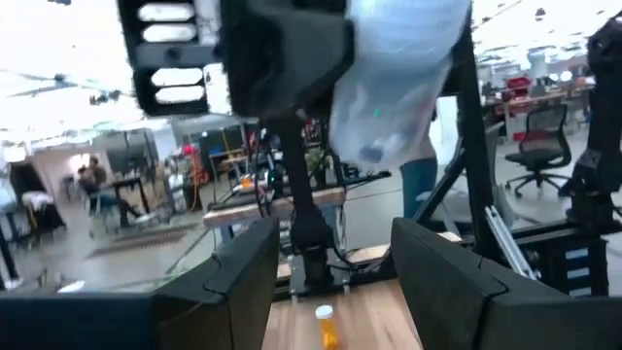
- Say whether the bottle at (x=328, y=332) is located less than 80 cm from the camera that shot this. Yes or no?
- yes
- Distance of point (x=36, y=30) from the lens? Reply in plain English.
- Depth: 342.6 cm.
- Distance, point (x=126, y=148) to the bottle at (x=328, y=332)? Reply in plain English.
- Roughly 512.1 cm in a straight line.
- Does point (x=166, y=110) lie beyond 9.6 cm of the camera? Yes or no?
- yes
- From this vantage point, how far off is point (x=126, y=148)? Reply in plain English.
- Maybe 470.1 cm.
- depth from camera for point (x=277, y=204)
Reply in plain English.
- It's about 171.3 cm away.
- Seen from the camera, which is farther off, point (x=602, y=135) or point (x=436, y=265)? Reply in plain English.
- Point (x=602, y=135) is more distant.
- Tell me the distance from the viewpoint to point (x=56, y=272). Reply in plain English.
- The camera is 371.7 cm from point (x=56, y=272).
